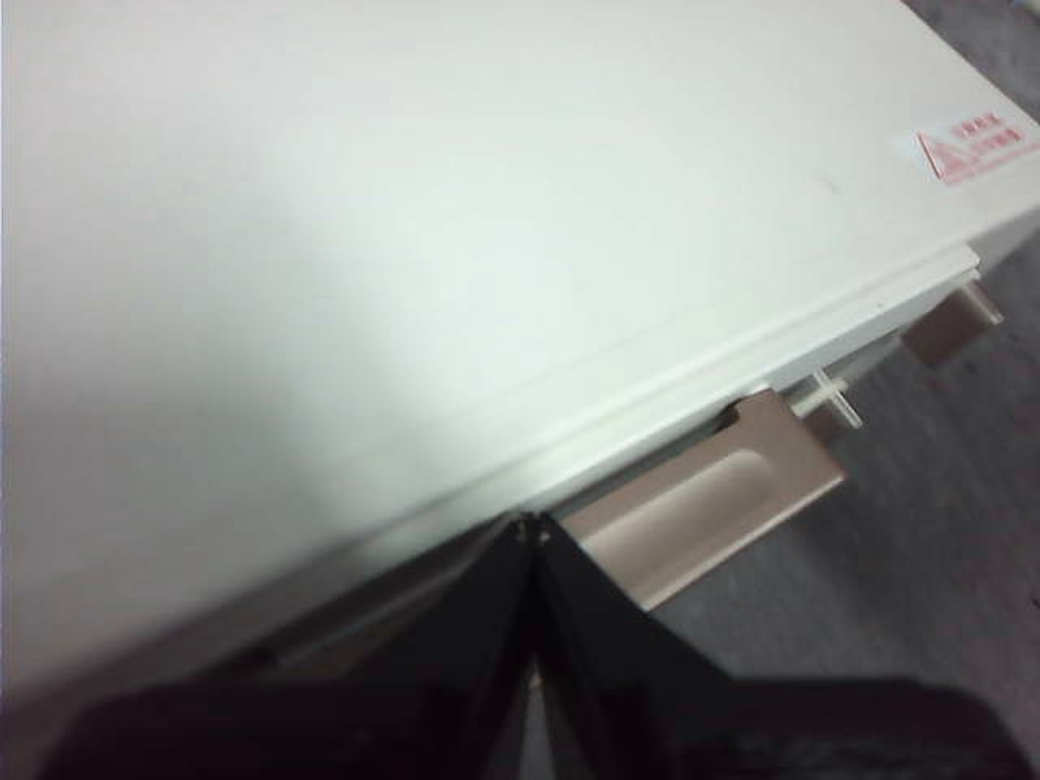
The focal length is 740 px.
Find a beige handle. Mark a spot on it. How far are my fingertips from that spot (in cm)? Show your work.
Where the fingertips would meet: at (538, 568), depth ≈ 12.3 cm
Beige handle: at (715, 504), depth ≈ 15.2 cm
Forward = object depth − fingertip depth = 15.2 − 12.3 = 2.9 cm
Right of the fingertips ≈ 3.7 cm
Down from the fingertips ≈ -0.6 cm
Total distance = √(forward² + right² + down²) = √(2.9² + 3.7² + (-0.6)²) = 4.7 cm
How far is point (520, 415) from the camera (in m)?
0.140
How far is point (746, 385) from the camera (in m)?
0.162
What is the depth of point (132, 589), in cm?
11.2
